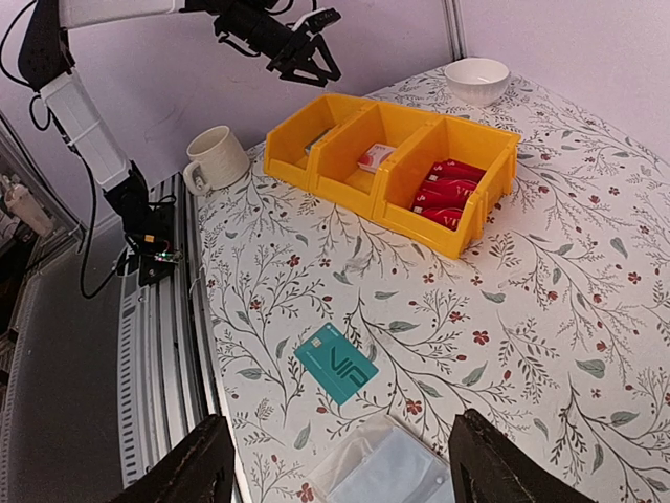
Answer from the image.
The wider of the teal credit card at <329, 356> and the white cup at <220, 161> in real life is the white cup.
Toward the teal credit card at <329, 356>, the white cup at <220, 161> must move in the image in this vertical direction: down.
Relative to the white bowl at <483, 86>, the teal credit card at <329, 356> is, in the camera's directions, 25.0 cm to the left, 38.3 cm down and 14.6 cm back.
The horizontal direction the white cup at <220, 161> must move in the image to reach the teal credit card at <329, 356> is right.
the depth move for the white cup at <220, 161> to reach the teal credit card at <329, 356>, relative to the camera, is closer
